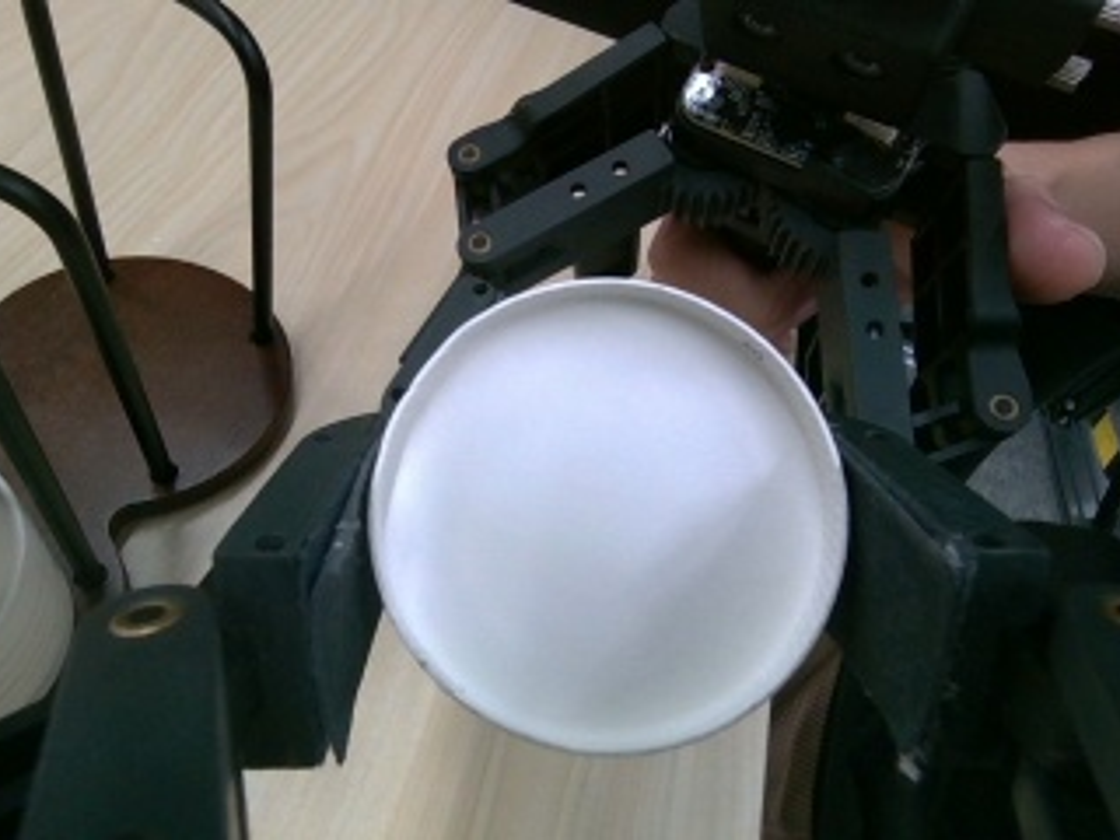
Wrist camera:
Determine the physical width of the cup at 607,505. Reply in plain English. Probably around 2.0 inches.
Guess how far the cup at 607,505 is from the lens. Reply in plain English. Close to 3.3 inches.
